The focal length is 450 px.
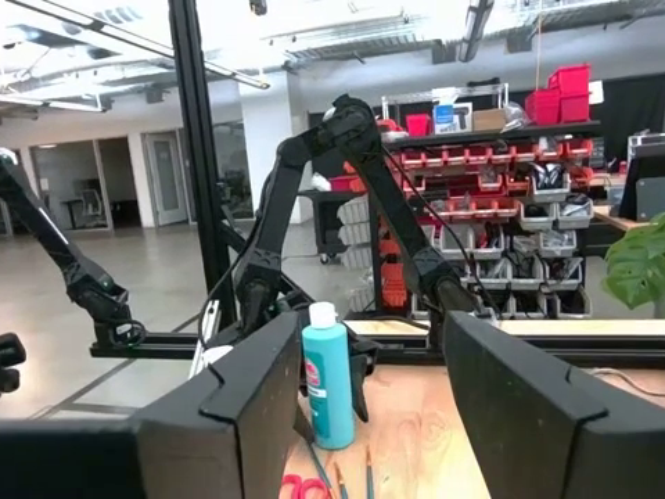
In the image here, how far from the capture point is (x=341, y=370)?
1.730 feet

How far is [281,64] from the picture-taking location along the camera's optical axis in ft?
17.02

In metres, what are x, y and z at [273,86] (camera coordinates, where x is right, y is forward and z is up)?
(-0.702, 5.287, 1.930)

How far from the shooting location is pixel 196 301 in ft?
11.32

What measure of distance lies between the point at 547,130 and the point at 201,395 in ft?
7.34

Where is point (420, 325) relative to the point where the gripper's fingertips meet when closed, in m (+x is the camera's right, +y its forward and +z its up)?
(0.147, 0.686, -0.115)

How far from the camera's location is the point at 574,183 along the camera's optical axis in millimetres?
2049

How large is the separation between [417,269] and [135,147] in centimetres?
536.8

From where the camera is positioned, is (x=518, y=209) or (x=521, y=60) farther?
(x=521, y=60)

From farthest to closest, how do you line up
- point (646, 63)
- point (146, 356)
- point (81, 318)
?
point (646, 63)
point (81, 318)
point (146, 356)

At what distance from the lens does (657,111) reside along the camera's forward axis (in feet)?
12.95

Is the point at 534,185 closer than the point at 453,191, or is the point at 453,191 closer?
the point at 534,185

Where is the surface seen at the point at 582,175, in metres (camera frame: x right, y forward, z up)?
(1.139, 2.037, 0.338)

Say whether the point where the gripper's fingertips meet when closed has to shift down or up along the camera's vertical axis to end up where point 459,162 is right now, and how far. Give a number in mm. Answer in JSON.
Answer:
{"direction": "up", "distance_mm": 432}

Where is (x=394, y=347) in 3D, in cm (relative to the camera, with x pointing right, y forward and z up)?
(9.7, 70.9, -15.5)

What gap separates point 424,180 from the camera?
7.520 feet

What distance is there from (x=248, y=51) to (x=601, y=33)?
3.70 m

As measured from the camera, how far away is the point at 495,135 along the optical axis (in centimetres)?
205.6

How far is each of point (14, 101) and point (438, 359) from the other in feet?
19.84

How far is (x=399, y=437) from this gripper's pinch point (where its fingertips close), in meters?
0.46

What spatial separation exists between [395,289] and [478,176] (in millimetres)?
906

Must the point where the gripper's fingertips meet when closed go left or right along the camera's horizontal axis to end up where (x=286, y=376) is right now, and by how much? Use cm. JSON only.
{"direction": "left", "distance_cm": 1.8}

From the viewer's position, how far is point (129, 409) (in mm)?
2304

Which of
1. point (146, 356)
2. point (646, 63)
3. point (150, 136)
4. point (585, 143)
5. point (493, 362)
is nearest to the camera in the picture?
point (493, 362)

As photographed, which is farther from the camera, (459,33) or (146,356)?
(459,33)

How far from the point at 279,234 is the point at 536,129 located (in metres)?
1.80

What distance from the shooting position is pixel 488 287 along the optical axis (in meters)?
2.19
